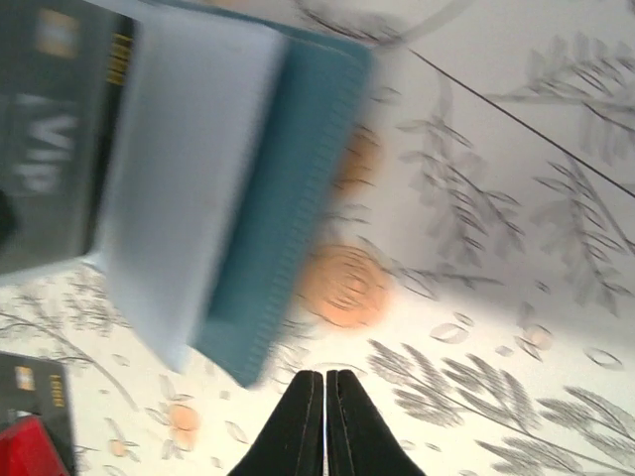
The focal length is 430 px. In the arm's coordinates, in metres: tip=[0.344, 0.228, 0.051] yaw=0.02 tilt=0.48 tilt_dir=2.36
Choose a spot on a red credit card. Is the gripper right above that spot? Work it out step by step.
Red credit card: at (18, 453)
Spot straight below the gripper: (376, 337)
Offset right in the picture ≈ -0.178 m
Offset up in the picture ≈ -0.077 m
Picture right, in the arm's axes = (cos(yaw), sin(yaw)) = (cos(0.02), sin(0.02)) = (1.000, 0.020)
Picture up, in the arm's axes = (-sin(yaw), cos(yaw)) = (-0.020, 1.000)
Move = offset right · picture right + offset up · picture up = -0.178 · (1.000, 0.020) + (-0.077) · (-0.020, 1.000) = (-0.176, -0.081) m
Target = tip + move = (0.344, 0.228) + (-0.176, -0.081) = (0.168, 0.147) m
Distance to move = √((-0.176)² + (-0.081)²) = 0.194 m
Lined up (within 0.02 m)? 0.194 ≥ 0.02, so no
